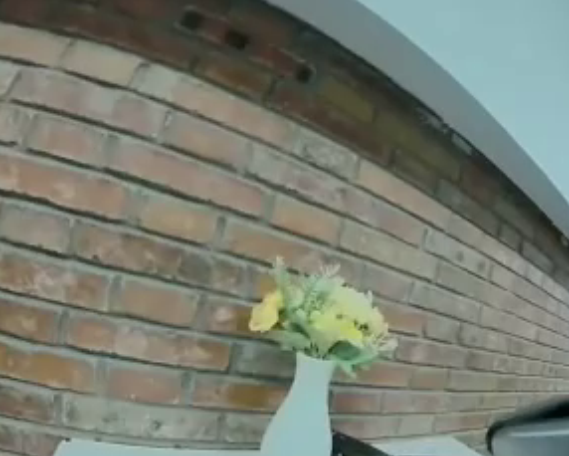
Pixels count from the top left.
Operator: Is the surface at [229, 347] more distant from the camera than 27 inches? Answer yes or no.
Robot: No.
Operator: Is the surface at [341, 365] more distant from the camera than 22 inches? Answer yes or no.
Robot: No.
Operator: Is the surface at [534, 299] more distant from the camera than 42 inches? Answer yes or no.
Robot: No.
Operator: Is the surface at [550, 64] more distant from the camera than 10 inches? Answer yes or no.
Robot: Yes.
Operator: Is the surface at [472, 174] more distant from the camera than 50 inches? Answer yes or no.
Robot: No.
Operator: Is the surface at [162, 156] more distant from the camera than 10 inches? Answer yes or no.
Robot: Yes.
